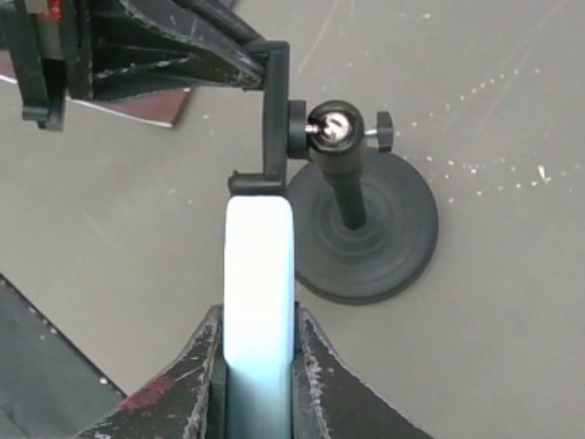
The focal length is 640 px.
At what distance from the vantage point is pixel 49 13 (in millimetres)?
200

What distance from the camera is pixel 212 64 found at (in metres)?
0.28

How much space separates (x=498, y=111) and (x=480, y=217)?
8.9 cm

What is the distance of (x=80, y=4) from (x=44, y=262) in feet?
0.99

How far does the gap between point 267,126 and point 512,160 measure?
263 millimetres

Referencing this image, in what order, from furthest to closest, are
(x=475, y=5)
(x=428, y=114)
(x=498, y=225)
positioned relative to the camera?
1. (x=475, y=5)
2. (x=428, y=114)
3. (x=498, y=225)

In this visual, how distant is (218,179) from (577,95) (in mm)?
282

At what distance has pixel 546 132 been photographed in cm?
48.1

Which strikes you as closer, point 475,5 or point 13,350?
point 13,350

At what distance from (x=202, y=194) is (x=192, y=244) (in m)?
0.04

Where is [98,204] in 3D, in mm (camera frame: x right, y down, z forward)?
(-148, -12, 484)

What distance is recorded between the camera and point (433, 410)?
41.4 centimetres

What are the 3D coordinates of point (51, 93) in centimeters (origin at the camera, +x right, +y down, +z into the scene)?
(-9.8, -5.1, 25.7)

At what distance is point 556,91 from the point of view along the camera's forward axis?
493 mm

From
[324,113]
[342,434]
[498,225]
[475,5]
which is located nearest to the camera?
[342,434]

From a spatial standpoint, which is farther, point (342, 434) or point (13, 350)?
point (13, 350)

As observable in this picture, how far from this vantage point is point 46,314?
17.89 inches

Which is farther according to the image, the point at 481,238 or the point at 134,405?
the point at 481,238

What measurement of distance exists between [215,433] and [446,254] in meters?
0.39

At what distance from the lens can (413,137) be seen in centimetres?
48.7

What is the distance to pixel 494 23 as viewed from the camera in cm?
52.0

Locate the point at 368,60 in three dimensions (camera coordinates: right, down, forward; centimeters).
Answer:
(6.0, -12.7, 51.4)

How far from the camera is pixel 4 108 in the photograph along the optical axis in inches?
20.52
